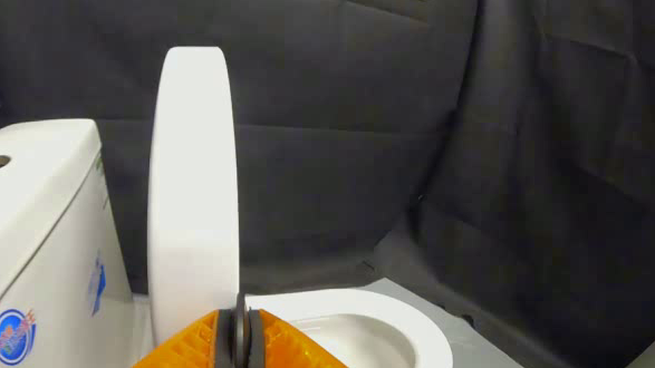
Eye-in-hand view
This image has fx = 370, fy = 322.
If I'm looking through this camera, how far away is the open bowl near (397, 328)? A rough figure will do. Roughly 48 centimeters.
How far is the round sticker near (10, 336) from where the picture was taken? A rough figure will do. Roughly 11 centimeters.
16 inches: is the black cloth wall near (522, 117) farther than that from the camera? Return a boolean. True
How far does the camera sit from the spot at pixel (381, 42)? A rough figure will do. Roughly 88 centimeters.
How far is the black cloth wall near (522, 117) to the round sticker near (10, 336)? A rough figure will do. Roughly 117 centimeters.
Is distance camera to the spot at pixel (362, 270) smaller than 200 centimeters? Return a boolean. True
